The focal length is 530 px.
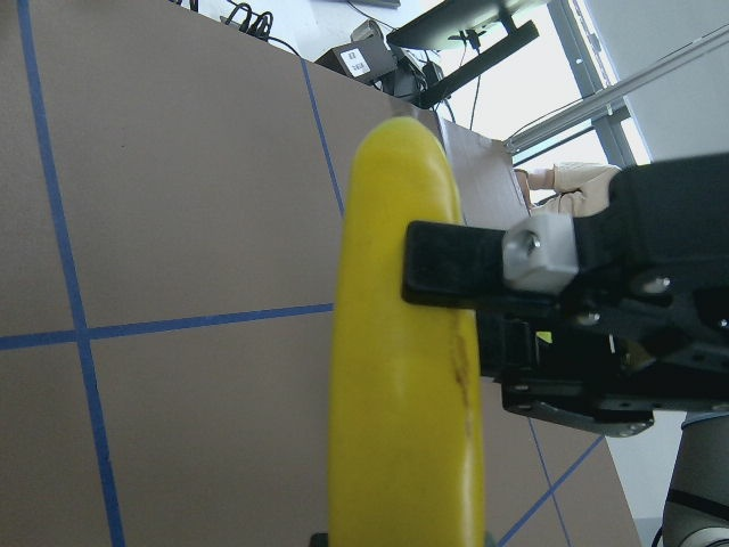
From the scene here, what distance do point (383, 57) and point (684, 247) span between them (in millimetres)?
1115

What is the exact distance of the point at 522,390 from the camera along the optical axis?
19.8 cm

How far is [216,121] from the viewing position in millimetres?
639

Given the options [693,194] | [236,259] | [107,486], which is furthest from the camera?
[236,259]

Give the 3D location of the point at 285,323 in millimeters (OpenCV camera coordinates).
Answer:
(-93, 56, 620)

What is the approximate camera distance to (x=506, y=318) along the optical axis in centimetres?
18.8

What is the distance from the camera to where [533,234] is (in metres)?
0.134

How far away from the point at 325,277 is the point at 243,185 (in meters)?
0.158

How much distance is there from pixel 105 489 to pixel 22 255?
198 mm

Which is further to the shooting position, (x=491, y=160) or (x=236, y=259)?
(x=491, y=160)

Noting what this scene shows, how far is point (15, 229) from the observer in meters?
0.426

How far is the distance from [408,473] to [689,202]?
9.2 cm

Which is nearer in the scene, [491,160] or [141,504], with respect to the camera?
[141,504]

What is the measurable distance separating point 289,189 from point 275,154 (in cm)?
5.1

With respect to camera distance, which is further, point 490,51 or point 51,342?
point 490,51

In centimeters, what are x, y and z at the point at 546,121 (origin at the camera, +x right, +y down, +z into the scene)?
(49.5, -42.1, 144.2)

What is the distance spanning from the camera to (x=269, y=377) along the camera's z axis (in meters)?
0.575

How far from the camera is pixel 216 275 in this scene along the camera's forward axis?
566 mm

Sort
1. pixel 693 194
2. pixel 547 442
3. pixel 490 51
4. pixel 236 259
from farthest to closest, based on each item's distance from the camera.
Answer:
pixel 490 51, pixel 547 442, pixel 236 259, pixel 693 194

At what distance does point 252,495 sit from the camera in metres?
0.513

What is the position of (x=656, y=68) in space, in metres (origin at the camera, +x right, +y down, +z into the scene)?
(0.736, -0.522, 1.328)

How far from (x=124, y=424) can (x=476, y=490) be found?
39.1cm

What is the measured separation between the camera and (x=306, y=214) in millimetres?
712
